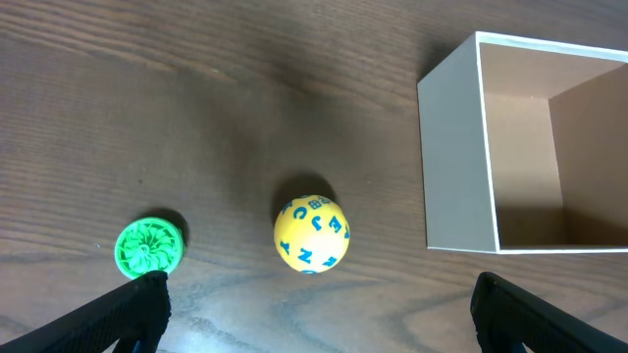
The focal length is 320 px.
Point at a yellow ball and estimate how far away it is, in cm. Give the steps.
Location: (310, 225)
Edges: (311, 195), (311, 273)
Span in pixels = 273 - 195 = 78 px
Real span ~ 6.3 cm
Distance from the camera = focal length * real span / span in pixels = 320 * 6.3 / 78 = 25.8 cm
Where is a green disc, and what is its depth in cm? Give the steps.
Location: (149, 249)
Edges: (114, 252), (182, 241)
Span in pixels = sqrt((182 - 114)**2 + (252 - 241)**2) = 69 px
Real span ~ 5.3 cm
Distance from the camera = focal length * real span / span in pixels = 320 * 5.3 / 69 = 24.6 cm
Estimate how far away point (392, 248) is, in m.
0.327
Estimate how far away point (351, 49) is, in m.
0.358
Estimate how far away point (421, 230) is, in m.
0.337
